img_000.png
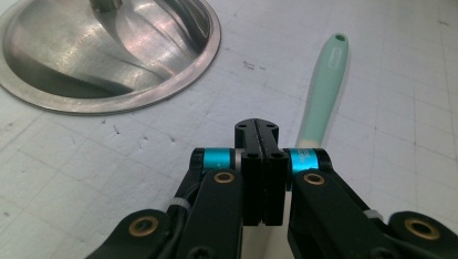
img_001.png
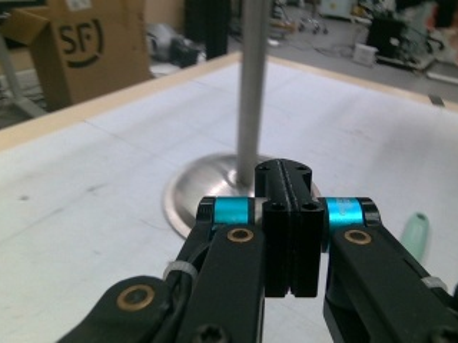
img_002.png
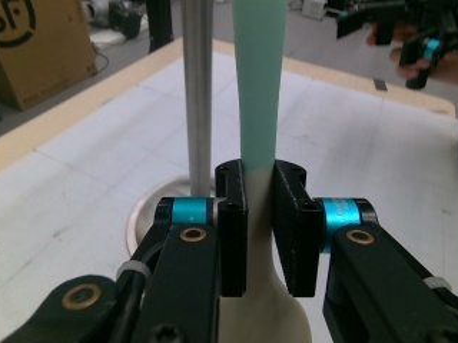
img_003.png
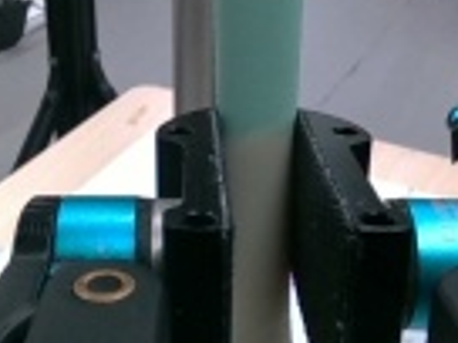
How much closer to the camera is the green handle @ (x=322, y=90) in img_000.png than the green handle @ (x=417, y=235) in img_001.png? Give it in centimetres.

10.4 cm

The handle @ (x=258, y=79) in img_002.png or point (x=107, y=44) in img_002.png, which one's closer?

The handle @ (x=258, y=79) in img_002.png

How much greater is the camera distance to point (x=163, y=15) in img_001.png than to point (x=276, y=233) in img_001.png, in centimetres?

Roughly 300.4 cm

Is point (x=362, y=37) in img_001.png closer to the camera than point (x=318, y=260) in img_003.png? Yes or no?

No

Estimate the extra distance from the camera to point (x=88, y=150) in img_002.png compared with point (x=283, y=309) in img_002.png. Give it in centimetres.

Roughly 29.0 cm

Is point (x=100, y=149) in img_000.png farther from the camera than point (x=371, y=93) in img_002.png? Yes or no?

No

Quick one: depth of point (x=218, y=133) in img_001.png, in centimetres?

Roughly 39.4 cm

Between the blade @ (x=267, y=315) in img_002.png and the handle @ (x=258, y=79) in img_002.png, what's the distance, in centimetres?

Roughly 7.6 cm

